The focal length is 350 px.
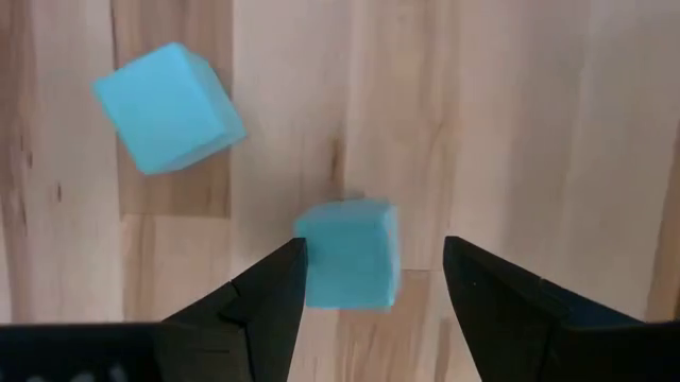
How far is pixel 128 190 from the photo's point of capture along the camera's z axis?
0.429ft

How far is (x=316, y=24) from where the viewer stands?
125 mm

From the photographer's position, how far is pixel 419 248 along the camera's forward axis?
0.141m

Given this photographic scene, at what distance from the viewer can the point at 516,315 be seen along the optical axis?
6.7 centimetres

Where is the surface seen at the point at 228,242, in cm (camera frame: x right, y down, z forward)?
(-4.7, 2.0, 13.6)

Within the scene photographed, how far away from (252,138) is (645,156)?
0.525ft

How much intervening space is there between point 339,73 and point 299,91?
17mm

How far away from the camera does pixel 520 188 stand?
0.140 meters

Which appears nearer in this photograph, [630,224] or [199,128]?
[199,128]

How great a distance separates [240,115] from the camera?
0.129 metres

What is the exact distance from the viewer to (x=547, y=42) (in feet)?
0.430

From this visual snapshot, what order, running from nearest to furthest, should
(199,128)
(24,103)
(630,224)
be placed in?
1. (199,128)
2. (24,103)
3. (630,224)

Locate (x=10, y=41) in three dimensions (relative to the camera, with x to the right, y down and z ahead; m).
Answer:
(-0.119, -0.053, 0.121)

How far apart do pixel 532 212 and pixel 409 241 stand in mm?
53

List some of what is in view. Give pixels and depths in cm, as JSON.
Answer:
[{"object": "teal cube", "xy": [346, 255], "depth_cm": 11.0}]

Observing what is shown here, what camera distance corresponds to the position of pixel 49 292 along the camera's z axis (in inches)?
5.32

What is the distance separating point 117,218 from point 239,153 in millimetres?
54

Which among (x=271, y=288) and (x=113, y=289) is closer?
(x=271, y=288)
